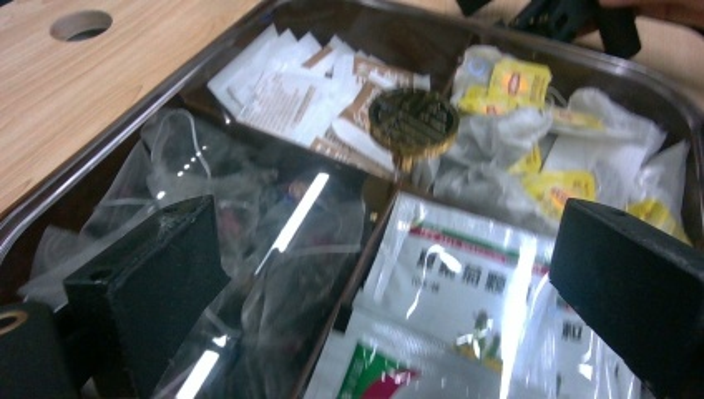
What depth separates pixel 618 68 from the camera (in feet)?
0.651

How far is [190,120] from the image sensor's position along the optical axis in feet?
0.582

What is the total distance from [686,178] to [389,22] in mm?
188

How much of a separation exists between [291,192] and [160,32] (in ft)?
0.796

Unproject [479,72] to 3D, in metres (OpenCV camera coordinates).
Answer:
(0.075, -0.076, 0.213)

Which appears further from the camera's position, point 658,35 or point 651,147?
point 658,35

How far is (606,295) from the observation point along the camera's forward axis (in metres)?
0.074

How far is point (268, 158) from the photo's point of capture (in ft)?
0.592

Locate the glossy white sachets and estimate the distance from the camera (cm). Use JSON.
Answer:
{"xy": [449, 308], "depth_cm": 13.6}

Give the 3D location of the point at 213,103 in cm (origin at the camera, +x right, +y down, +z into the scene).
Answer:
(-7.8, -5.4, 20.1)

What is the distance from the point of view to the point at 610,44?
289 mm

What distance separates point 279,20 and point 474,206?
0.585 feet

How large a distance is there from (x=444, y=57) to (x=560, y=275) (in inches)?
7.53

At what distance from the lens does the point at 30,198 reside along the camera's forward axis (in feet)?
0.452

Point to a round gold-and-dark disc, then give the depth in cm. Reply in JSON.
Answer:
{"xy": [414, 120], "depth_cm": 12.6}

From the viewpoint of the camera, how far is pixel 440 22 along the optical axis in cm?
22.8

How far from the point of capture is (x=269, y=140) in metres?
0.175

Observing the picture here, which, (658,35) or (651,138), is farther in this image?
(658,35)

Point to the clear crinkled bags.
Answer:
(249, 225)

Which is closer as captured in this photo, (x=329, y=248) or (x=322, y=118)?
(x=329, y=248)
